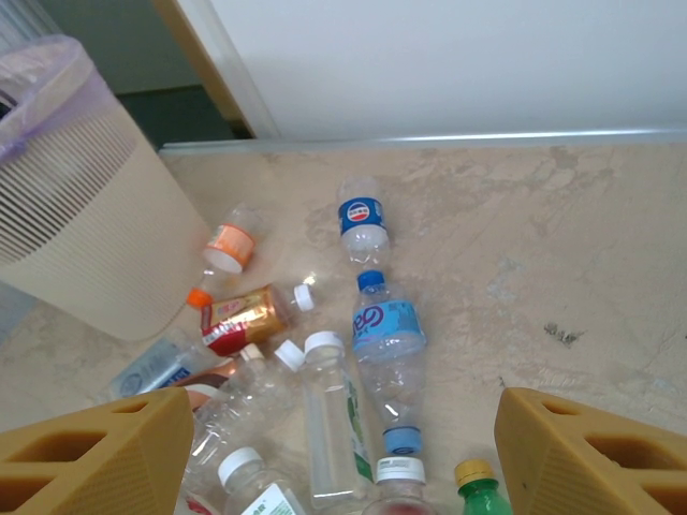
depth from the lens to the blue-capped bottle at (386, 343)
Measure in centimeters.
40.2 cm
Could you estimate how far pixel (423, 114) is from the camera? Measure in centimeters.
69.8 cm
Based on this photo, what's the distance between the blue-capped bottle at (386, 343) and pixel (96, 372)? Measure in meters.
0.417 m
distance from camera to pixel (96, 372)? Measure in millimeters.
568 mm
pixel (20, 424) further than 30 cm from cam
yep
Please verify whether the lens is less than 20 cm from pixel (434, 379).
nope
